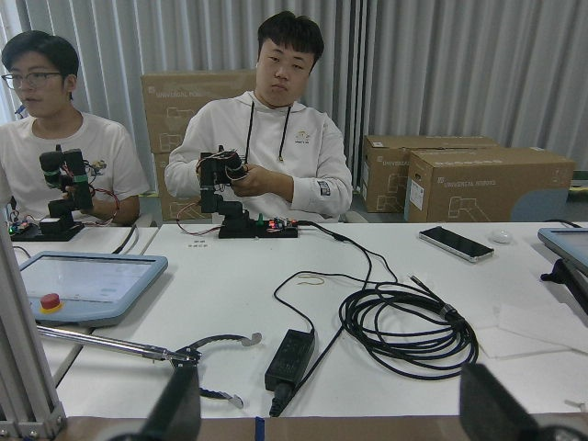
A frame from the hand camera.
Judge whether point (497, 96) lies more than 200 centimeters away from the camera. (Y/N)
Y
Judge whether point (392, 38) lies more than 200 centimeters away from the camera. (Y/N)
Y
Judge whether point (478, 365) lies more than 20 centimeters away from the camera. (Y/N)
N
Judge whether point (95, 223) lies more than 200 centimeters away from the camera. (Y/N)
N
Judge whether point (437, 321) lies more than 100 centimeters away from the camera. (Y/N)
N
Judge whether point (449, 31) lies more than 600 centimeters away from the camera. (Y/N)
N
